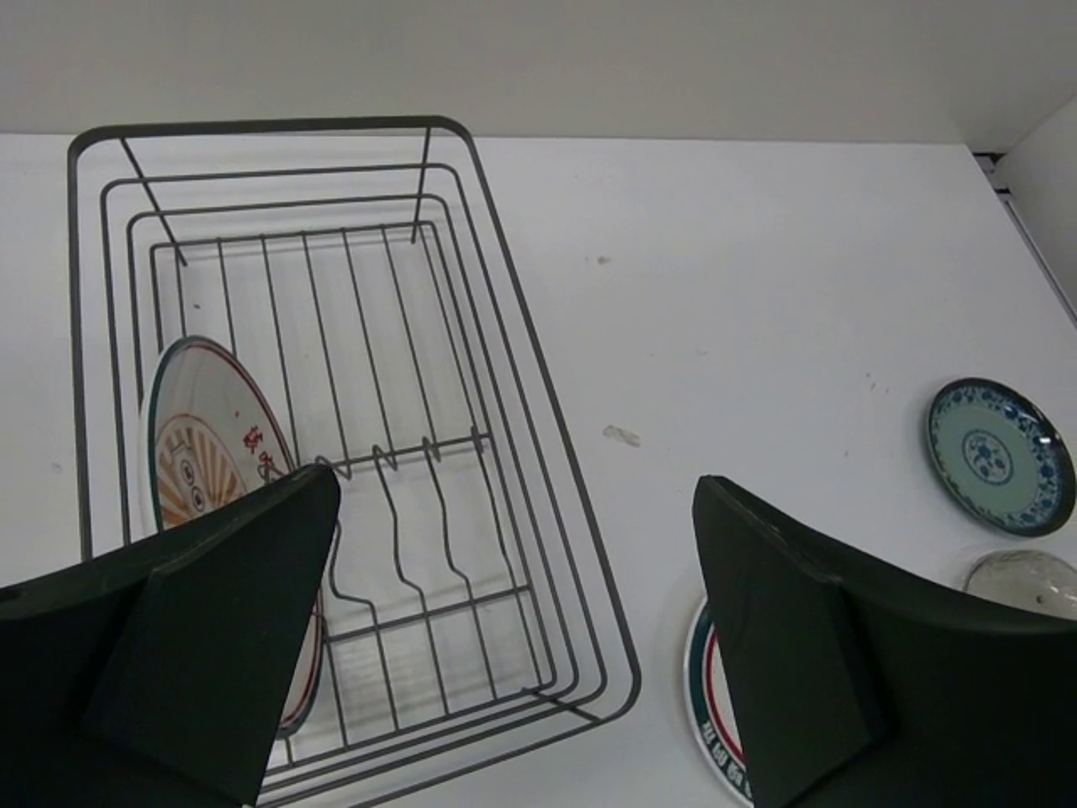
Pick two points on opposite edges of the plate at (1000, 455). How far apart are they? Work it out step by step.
Actual span ≈ 15.2 cm
Edges: (937, 393), (1064, 521)
Span in the image = sqrt((1064 - 937)^2 + (521 - 393)^2) = 180 px
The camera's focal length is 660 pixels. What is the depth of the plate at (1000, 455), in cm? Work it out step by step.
Depth = focal length * actual span / span in the image = 660 * 15.2 / 180 = 55.7 cm
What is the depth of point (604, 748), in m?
0.424
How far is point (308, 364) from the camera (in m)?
0.485
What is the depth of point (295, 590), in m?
0.127
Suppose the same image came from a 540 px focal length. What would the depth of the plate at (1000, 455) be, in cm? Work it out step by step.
Depth = focal length * actual span / span in the image = 540 * 15.2 / 180 = 45.6 cm
